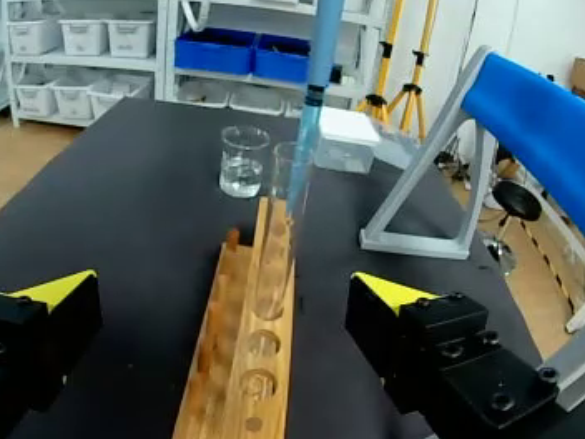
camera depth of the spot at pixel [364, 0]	1.85 m.
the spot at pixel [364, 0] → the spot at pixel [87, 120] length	1.93 m.
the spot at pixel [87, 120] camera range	1.85 m.
